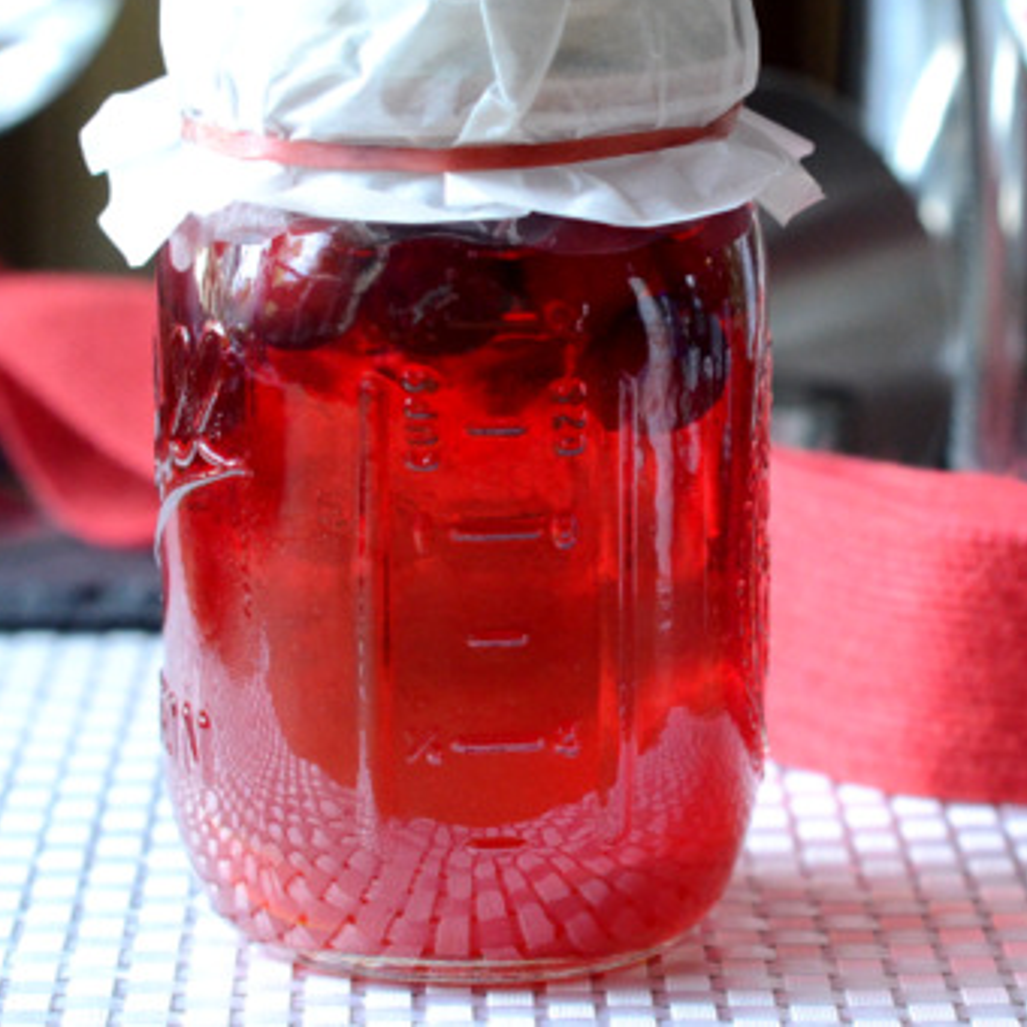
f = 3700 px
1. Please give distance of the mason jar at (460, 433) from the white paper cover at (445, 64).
Roughly 5.1 centimeters.
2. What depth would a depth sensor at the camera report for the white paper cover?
The depth is 46.4 centimeters.
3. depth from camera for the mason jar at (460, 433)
I'd estimate 48.4 centimeters.
